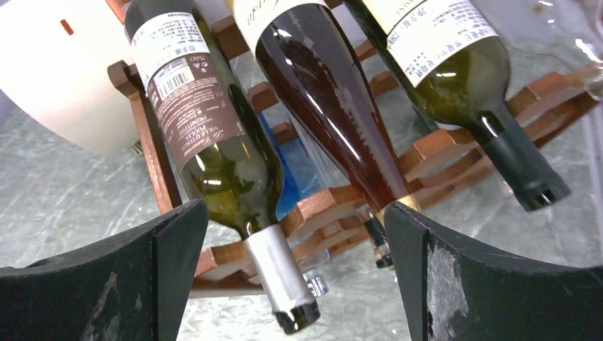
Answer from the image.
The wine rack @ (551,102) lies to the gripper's right.
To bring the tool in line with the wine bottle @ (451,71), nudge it right.
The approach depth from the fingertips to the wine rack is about 11.5 cm.
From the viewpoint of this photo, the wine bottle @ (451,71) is 21.4 cm away.
